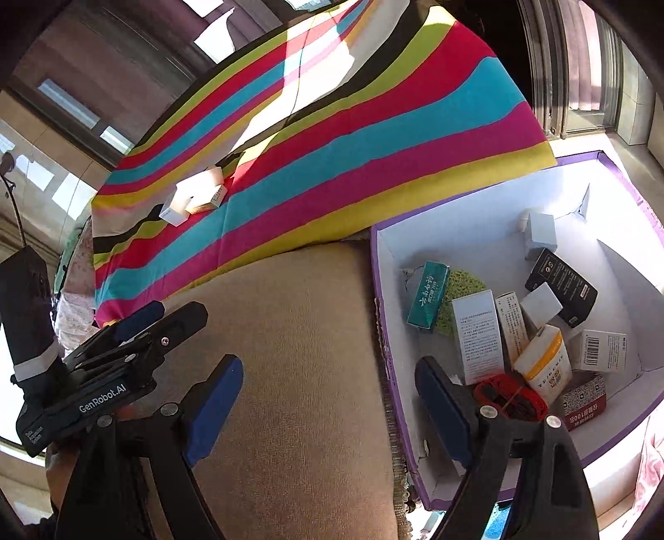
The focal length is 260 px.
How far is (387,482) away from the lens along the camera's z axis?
11.9cm

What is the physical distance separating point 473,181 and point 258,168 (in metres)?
0.256

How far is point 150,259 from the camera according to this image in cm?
38.6

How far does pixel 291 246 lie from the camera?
0.222 metres

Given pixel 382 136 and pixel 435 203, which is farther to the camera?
pixel 382 136

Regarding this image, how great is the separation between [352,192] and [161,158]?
632mm

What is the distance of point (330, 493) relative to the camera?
104 mm

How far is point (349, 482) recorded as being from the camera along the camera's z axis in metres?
0.109

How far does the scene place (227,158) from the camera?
381 millimetres

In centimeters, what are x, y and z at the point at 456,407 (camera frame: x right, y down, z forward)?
(4.4, 4.1, 7.2)

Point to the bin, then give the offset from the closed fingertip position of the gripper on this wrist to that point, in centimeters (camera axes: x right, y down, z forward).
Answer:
[477,232], offset (16.8, -9.8, 11.9)

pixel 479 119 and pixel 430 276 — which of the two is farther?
pixel 430 276

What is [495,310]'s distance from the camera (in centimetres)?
19.7

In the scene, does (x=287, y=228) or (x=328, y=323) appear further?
(x=287, y=228)

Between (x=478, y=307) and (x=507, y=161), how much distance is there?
0.130m

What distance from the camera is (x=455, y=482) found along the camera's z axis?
14.5cm

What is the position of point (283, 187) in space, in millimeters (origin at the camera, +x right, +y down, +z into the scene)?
(-46, -105, 252)

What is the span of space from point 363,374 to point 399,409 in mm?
36
